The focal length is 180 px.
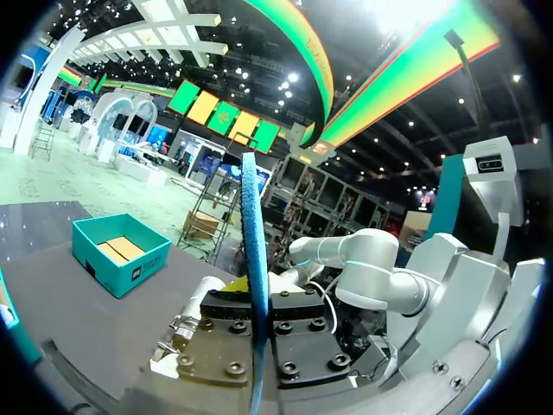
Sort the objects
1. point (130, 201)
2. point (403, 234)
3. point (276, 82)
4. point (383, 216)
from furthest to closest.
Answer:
point (403, 234) → point (276, 82) → point (130, 201) → point (383, 216)

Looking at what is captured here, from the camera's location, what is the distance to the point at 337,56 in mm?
3209

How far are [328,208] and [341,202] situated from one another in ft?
0.687

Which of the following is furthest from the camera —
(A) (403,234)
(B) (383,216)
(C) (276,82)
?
(A) (403,234)

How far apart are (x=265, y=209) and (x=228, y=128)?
5467mm

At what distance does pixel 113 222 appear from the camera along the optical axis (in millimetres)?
610

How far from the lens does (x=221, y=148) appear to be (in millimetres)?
6549

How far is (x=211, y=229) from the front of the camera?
10.244ft

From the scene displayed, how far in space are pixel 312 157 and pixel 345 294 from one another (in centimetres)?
681.0

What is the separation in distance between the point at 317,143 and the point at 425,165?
14.546 ft

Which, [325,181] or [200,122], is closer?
[325,181]

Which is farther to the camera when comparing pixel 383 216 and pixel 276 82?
pixel 276 82

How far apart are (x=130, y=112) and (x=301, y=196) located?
593.7 cm

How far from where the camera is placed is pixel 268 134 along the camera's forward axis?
22.102ft

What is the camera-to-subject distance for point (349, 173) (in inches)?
272.30

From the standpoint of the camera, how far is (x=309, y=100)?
17.070 ft

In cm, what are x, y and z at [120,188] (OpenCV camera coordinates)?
(-358.9, -43.5, 327.7)

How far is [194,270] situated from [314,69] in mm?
4467

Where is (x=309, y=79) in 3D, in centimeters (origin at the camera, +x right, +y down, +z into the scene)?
(104.3, -338.0, 393.8)

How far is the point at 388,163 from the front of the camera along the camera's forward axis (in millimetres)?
6312

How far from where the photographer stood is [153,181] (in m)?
4.843

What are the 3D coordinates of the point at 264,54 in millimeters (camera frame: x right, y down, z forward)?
(-163, -4390, 3891)

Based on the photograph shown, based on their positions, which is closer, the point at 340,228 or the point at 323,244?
the point at 323,244
